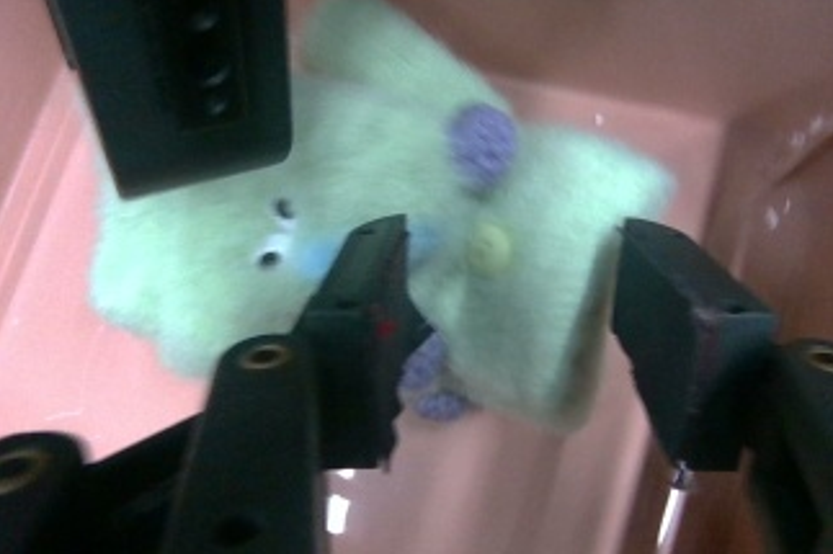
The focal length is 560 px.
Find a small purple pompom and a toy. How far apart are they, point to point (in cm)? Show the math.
Small purple pompom: at (483, 132), depth ≈ 10.0 cm
Toy: at (517, 194), depth ≈ 10.1 cm
Gap in the image plane ≈ 1.3 cm
Depth gap = 10.1 - 10.0 = 0.1 cm
Total distance = √(gap in the image plane² + depth gap²) = √(1.3² + 0.1²) = 1.3 cm
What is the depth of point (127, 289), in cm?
10.3
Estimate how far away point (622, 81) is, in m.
0.148
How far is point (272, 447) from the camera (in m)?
0.053
